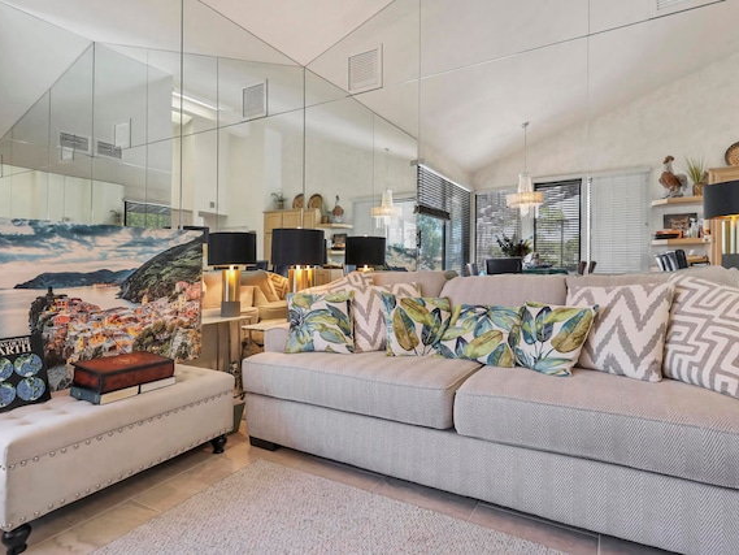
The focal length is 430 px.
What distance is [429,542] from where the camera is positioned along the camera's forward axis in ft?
4.96

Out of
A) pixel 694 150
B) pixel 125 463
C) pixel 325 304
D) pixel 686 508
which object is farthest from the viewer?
pixel 694 150

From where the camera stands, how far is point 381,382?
1922 mm

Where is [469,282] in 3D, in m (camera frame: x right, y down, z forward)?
(0.60, 0.03, 2.58)

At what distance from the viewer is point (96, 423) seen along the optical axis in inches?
64.6

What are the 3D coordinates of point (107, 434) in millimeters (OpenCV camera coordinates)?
(-1041, 623, 1680)

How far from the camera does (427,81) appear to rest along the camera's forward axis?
456 centimetres

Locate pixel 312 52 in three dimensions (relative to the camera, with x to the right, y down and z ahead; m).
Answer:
(-0.65, -2.56, 4.85)

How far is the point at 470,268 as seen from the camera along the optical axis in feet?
15.8

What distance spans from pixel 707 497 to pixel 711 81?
360cm

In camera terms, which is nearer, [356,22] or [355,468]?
[355,468]

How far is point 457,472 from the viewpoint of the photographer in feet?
5.77

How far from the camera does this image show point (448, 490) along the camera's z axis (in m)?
1.79

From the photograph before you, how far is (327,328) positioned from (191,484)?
3.24 feet

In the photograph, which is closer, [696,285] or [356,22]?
[696,285]

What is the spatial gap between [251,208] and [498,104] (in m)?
2.82

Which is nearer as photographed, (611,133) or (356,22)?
(611,133)

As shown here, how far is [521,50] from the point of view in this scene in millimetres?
4059

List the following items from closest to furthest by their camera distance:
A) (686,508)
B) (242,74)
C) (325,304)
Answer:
(686,508) → (325,304) → (242,74)

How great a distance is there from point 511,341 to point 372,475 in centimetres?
94

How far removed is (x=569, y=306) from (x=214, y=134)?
3385 mm

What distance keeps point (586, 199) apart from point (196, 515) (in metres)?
4.00

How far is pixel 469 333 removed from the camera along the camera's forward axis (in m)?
2.24
